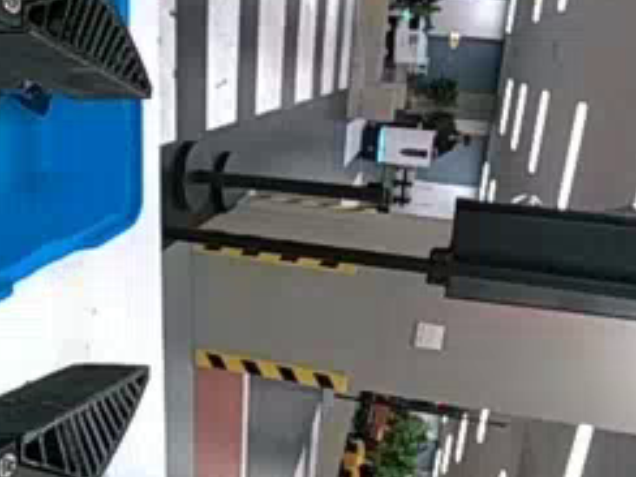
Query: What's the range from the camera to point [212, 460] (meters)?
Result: 3.46 m
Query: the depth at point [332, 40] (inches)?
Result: 205 in
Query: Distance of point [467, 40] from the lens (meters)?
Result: 11.70 m
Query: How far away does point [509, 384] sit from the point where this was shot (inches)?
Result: 103 in
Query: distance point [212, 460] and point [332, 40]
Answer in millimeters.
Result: 3709 mm
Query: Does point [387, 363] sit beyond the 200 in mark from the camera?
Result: Nope
